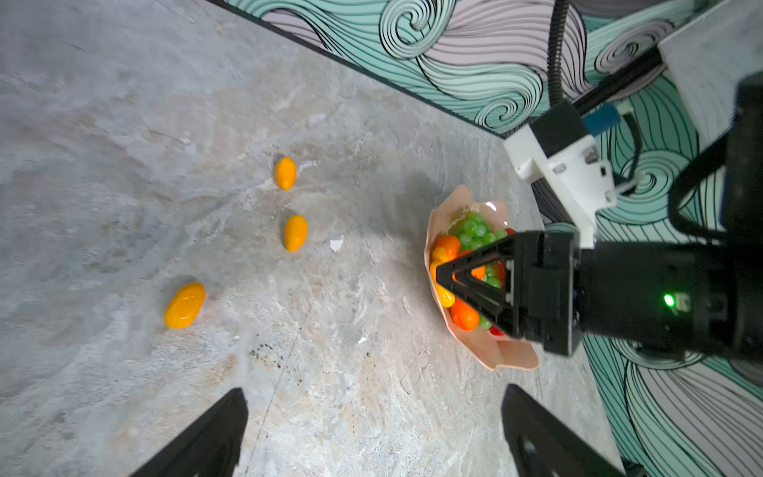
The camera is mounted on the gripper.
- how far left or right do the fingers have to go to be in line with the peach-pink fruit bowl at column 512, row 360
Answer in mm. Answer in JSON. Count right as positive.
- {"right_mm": 180}
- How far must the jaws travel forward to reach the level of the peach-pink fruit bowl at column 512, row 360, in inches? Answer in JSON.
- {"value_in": 7.4}
